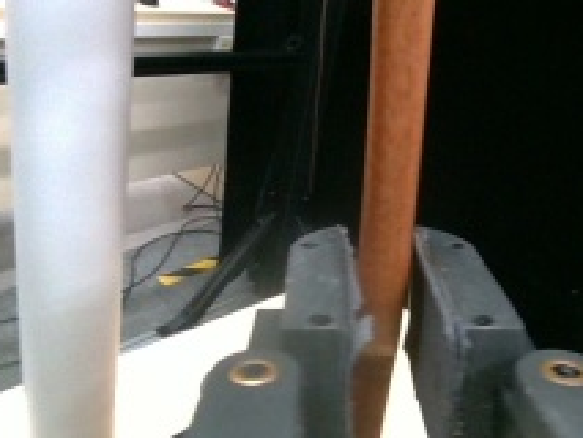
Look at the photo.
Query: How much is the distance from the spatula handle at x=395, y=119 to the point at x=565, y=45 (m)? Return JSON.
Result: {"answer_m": 1.22}
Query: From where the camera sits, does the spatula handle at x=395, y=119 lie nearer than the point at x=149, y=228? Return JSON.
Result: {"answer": true}
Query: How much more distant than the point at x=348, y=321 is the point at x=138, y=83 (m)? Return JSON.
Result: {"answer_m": 1.58}
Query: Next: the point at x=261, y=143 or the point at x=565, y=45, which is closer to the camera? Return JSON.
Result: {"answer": "point at x=565, y=45"}
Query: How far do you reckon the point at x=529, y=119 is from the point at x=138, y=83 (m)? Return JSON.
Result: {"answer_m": 1.03}
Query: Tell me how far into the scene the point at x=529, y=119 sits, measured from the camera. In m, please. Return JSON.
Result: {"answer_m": 1.22}
